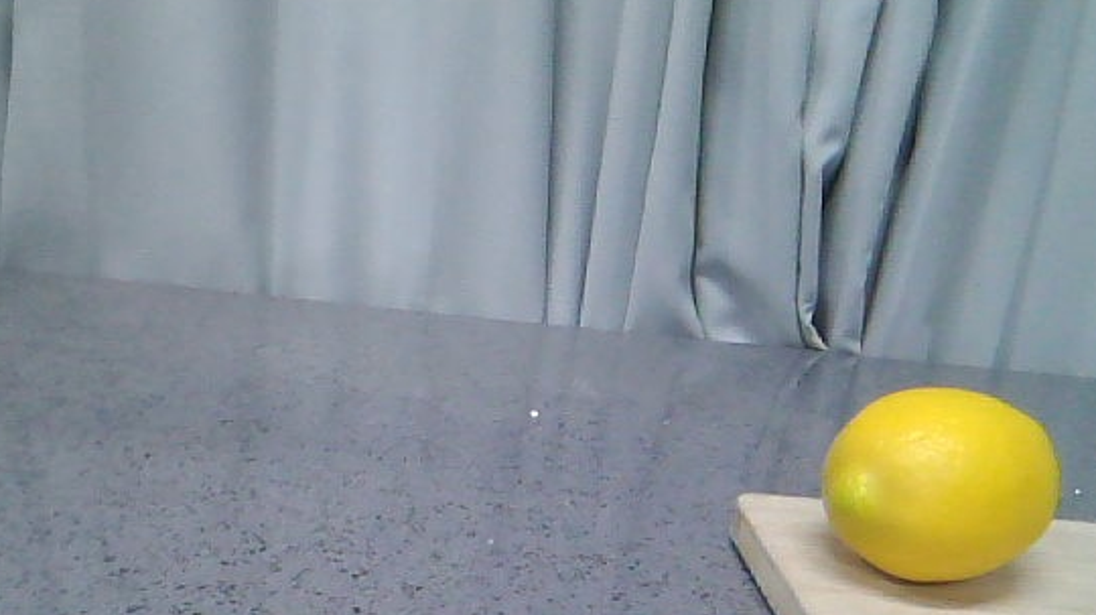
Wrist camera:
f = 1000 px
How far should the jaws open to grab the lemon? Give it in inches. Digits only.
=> 2.9
